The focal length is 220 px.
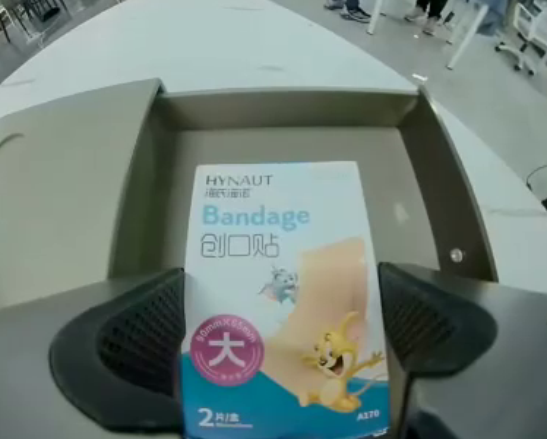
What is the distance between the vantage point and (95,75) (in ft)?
0.636

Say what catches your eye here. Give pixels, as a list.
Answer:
- open grey box [290, 114]

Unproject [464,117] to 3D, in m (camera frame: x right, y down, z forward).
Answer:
(1.227, -0.581, 1.017)

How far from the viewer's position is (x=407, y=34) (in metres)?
1.233

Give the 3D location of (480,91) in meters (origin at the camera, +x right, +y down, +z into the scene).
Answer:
(1.573, -0.865, 1.069)

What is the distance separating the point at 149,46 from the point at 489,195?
15.31 inches

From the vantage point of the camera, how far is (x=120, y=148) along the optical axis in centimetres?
9.4

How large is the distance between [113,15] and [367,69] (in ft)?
1.457

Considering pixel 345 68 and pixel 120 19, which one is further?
pixel 120 19

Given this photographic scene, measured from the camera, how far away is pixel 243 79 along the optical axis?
0.578 feet

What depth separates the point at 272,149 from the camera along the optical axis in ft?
0.358

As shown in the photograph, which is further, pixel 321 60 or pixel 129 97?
pixel 321 60

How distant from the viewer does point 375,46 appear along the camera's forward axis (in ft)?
3.907

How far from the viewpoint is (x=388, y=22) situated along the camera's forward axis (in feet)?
4.201

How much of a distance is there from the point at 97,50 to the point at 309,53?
307mm

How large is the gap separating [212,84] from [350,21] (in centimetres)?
197.9

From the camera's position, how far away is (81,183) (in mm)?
89

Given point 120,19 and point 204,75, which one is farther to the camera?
point 120,19
